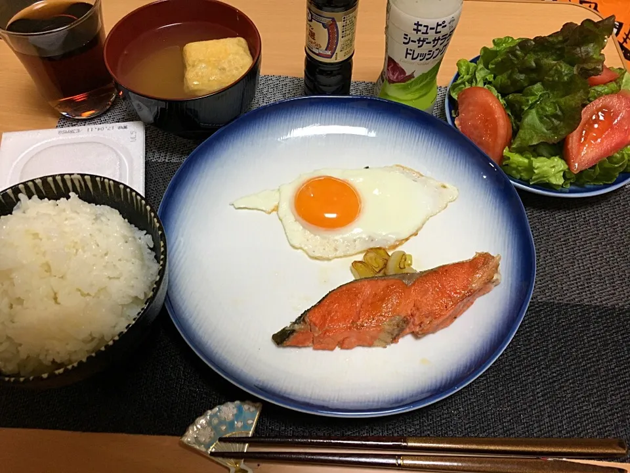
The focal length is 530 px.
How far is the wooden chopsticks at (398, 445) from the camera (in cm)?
28.2
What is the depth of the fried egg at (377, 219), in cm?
36.3
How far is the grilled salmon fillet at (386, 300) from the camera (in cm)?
31.7
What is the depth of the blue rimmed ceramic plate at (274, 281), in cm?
34.2
